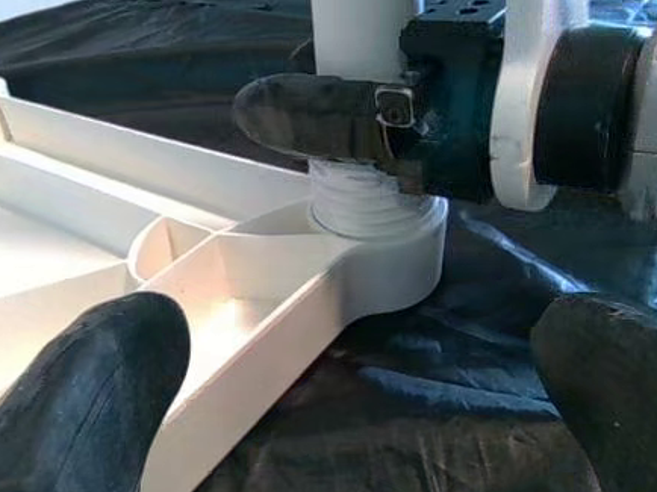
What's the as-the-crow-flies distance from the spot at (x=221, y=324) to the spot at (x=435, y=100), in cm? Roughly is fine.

~11 cm.

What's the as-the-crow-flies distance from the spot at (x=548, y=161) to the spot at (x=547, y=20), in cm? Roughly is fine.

~4 cm.

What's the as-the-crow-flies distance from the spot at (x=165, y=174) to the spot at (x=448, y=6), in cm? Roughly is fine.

~18 cm.

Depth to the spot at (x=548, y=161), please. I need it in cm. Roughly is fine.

~17 cm.

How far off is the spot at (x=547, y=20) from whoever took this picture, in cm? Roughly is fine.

~16 cm.

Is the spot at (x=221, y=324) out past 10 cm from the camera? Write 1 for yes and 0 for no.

1

